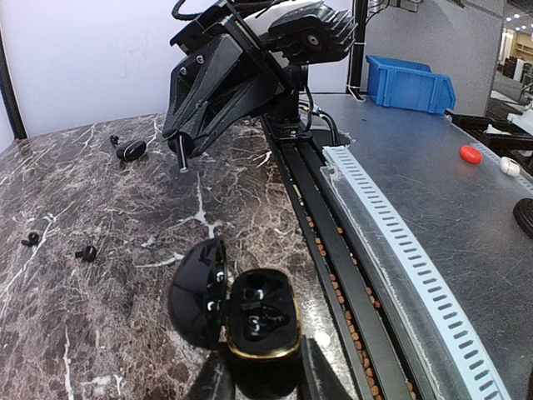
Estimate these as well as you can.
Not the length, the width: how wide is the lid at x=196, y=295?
0.018 m
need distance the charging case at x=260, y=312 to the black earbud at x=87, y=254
0.264 m
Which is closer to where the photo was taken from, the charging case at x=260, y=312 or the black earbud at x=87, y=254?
the charging case
